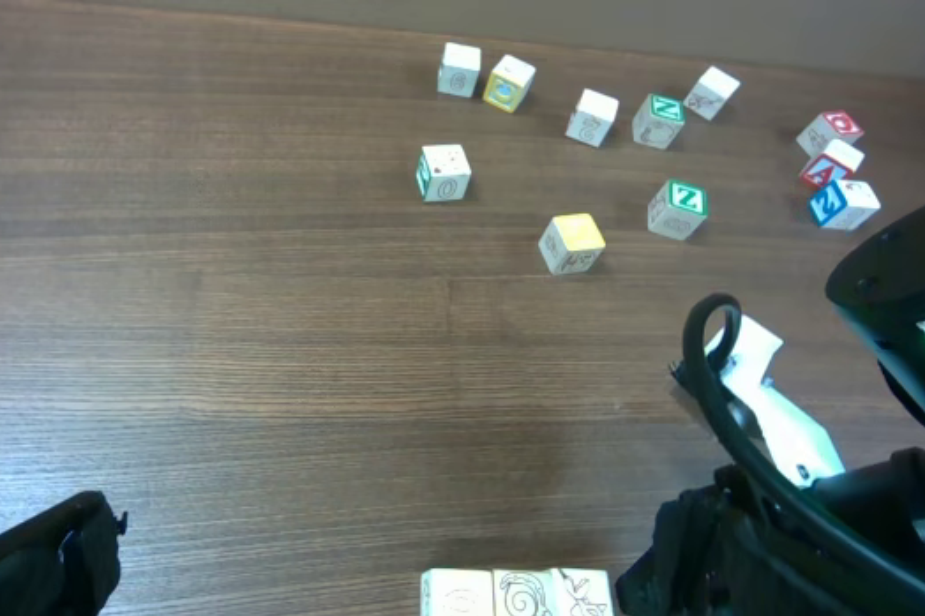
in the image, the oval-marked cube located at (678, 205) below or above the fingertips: Above
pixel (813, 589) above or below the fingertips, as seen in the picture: Below
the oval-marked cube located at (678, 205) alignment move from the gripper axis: Right: 21.0 cm, then down: 3.8 cm
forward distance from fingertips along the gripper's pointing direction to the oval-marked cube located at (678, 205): 34.8 cm
